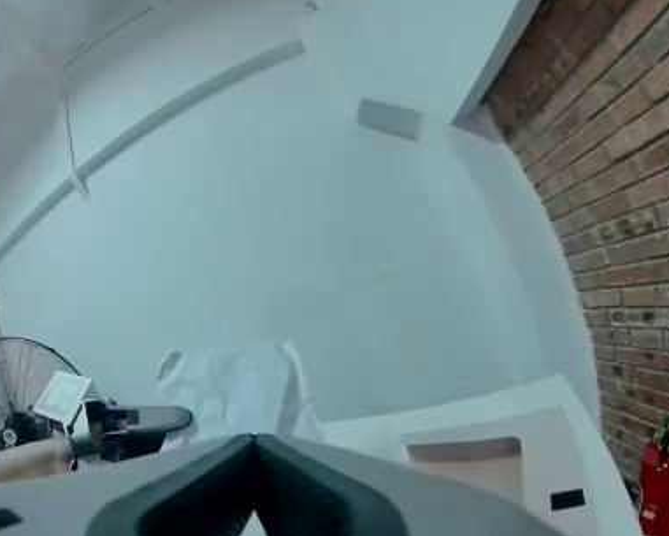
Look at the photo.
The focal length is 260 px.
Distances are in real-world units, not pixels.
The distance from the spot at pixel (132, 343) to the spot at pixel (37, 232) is 910 millimetres.
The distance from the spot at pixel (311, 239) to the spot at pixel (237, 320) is 372 millimetres.
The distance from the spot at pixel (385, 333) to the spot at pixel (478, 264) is 393 millimetres.
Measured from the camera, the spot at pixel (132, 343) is 802 millimetres away.
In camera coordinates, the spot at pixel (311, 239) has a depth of 892 millimetres.
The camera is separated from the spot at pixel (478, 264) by 897 millimetres.
